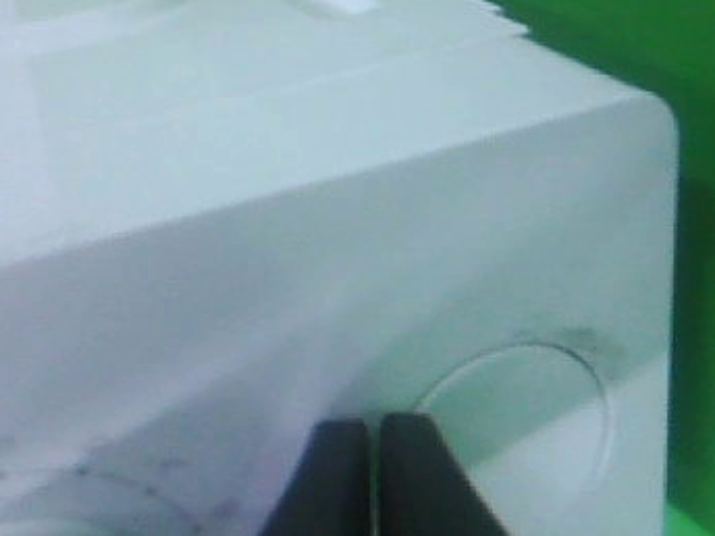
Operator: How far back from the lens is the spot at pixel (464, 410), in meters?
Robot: about 0.131m
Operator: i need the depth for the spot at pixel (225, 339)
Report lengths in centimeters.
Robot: about 11.3cm
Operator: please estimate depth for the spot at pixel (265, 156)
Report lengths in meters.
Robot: about 0.119m
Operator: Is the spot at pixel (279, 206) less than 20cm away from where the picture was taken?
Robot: yes
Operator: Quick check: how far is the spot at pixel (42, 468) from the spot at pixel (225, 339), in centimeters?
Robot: about 2.3cm
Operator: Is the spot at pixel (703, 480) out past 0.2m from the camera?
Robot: no
